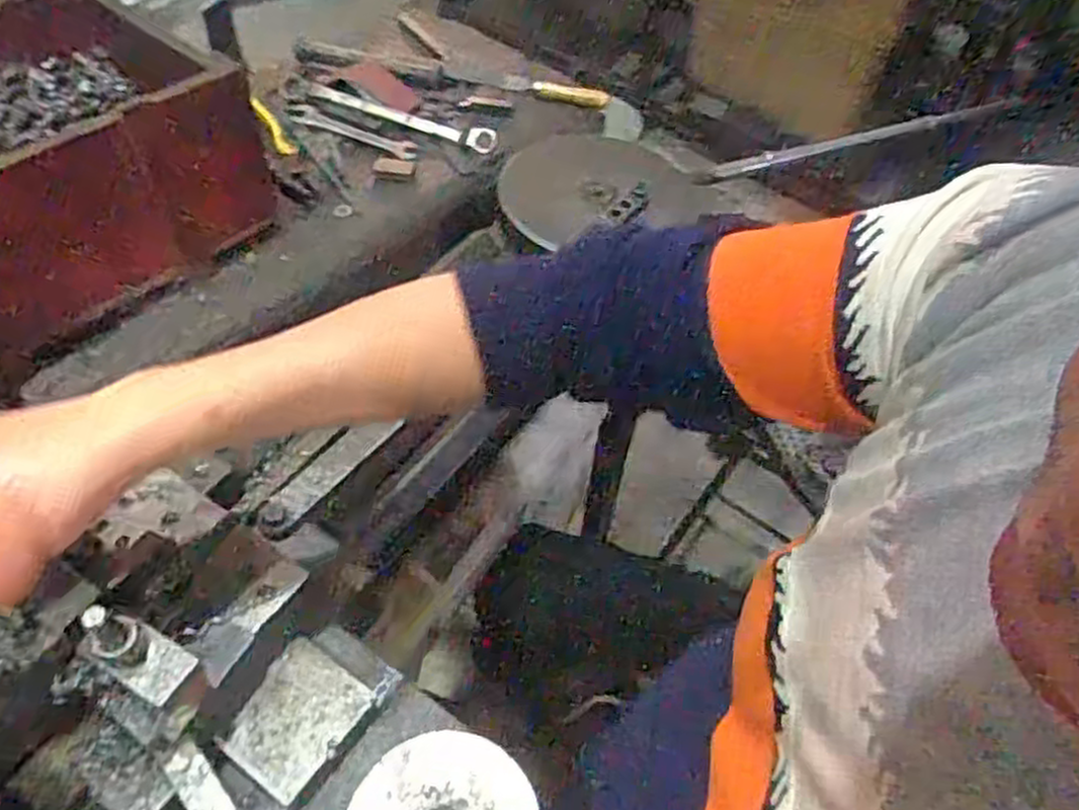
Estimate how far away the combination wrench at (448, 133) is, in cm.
84.6
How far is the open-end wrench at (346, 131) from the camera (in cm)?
83.3
